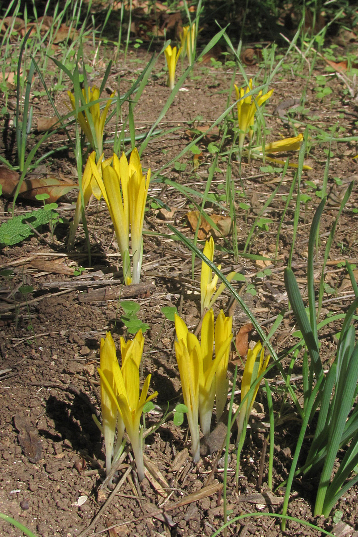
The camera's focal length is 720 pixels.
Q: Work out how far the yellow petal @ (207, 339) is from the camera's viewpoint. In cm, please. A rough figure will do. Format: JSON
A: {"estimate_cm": 51}
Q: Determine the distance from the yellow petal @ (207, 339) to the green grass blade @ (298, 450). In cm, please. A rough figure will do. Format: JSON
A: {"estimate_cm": 10}
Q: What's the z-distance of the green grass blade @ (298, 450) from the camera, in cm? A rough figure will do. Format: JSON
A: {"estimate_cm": 48}
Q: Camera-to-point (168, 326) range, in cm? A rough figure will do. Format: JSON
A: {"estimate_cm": 66}
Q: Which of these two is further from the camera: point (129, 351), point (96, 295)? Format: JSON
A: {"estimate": "point (96, 295)"}
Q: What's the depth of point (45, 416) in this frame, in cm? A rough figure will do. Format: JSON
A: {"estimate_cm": 57}
